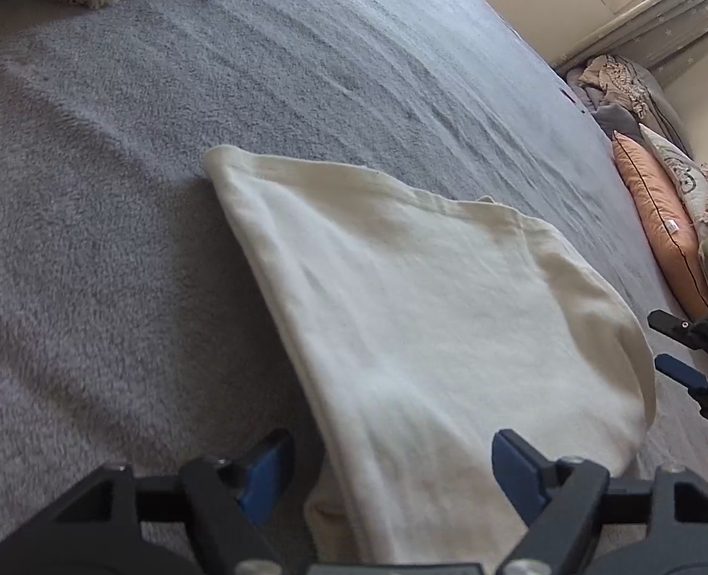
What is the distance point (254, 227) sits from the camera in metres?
0.177

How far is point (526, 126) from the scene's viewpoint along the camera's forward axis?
24.97 inches

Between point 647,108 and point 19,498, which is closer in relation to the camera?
point 19,498

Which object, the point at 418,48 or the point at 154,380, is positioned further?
the point at 418,48

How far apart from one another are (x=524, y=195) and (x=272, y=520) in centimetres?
42.0

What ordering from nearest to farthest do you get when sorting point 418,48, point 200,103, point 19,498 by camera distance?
point 19,498
point 200,103
point 418,48

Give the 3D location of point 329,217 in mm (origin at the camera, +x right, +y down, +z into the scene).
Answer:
(-11, -33, 215)

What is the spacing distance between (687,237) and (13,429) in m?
1.034

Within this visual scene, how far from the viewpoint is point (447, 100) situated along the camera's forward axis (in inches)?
17.61

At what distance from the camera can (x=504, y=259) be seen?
312 mm

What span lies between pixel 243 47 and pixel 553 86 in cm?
116.8

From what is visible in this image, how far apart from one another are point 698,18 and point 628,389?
2538 millimetres

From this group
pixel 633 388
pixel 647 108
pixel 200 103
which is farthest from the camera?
pixel 647 108

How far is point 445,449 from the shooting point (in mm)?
166

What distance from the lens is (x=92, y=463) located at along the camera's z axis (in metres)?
0.115

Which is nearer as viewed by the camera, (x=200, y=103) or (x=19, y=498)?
(x=19, y=498)

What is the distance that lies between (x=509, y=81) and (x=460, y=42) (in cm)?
13.2

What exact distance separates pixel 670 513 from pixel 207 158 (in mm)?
207

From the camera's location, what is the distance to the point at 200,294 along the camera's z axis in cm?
17.0

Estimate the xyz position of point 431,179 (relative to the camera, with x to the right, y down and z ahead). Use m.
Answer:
(0.058, -0.083, 0.340)

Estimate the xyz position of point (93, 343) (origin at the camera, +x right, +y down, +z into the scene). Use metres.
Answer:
(-0.087, 0.017, 0.134)

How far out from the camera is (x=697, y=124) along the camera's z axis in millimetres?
1721

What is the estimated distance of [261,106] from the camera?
0.256 meters
